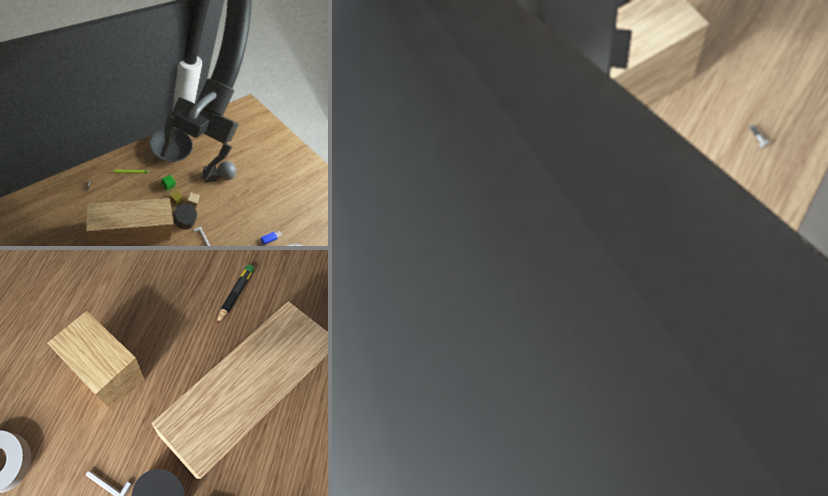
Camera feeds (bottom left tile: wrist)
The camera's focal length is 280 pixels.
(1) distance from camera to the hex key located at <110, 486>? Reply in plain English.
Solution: That's 30.7 centimeters.
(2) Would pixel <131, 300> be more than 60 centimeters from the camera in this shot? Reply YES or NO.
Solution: NO
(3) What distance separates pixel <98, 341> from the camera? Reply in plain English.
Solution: Maybe 29.9 centimeters.
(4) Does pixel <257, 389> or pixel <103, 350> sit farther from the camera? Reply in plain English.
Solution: It would be pixel <103, 350>.
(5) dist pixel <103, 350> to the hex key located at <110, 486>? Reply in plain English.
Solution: Roughly 15.0 centimeters in a straight line.
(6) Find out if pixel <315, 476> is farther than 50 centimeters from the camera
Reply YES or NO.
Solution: NO
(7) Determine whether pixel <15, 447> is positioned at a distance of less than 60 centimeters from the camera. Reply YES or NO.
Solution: YES
